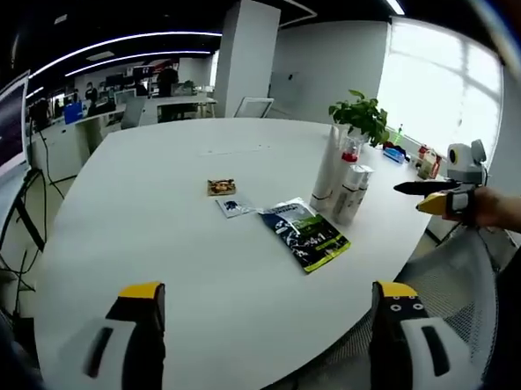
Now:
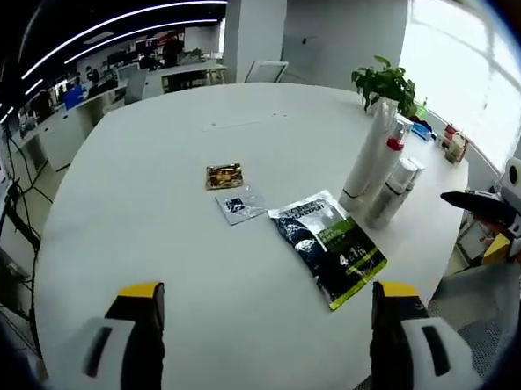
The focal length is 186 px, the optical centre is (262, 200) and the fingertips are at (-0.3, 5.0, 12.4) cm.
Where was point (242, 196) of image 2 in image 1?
[236, 200]
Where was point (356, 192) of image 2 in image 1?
[322, 195]
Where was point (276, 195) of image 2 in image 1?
[262, 200]
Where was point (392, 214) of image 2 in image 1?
[353, 212]
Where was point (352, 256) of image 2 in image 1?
[320, 238]
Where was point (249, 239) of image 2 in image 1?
[241, 228]
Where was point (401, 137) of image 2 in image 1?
[355, 152]
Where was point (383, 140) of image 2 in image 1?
[337, 154]
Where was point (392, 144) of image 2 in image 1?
[347, 157]
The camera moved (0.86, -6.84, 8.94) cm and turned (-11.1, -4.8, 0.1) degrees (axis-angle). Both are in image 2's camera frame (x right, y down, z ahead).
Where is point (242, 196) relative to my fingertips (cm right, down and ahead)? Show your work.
Match in image 1: (236, 200)
Lens distortion: small
Corrected for the turn = (236, 200) rotated by (11.1, 4.8, -0.1) degrees = (251, 164)
Shift in y = 164 - 196 = -32 px
Pixels from centre = 164 - 200 = -36 px
Depth = (focal length · move down - pixels from centre · move ahead) / shift = (186 · (-6.84) - (-36) · 8.94) / (-32) = (-1272.24 - (-321.84)) / (-32) = -950.4 / (-32) = 29.7 cm
Right of the camera = (x - centre x) · depth / focal length = (242 - 262) · 29.7 / 186 = -3.2 cm
Down from the camera = (y - centre y) · depth / focal length = (196 - 200) · 29.7 / 186 = -0.6 cm
From the fingertips = (right, down, depth) - fingertips = (-3.2, -0.6, 29.7) - (-0.3, 5.0, 12.4) = (-2.9, -5.6, 17.3) cm
If I closed now, would that point be between the fingertips? no
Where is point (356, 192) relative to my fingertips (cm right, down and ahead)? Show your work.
Match in image 1: (322, 195)
Lens distortion: small
Corrected for the turn = (322, 195) rotated by (11.1, 4.8, -0.1) degrees = (341, 157)
Shift in y = 157 - 192 = -35 px
Pixels from centre = 157 - 200 = -43 px
Depth = (focal length · move down - pixels from centre · move ahead) / shift = (186 · (-6.84) - (-43) · 8.94) / (-35) = (-1272.24 - (-384.42)) / (-35) = -887.82 / (-35) = 25.4 cm
Right of the camera ≈ 14.2 cm
Down from the camera ≈ -1.2 cm
From the fingertips = (right, down, depth) - fingertips = (14.2, -1.2, 25.4) - (-0.3, 5.0, 12.4) = (14.5, -6.2, 13.0) cm
If I closed now, would that point be between the fingertips? no
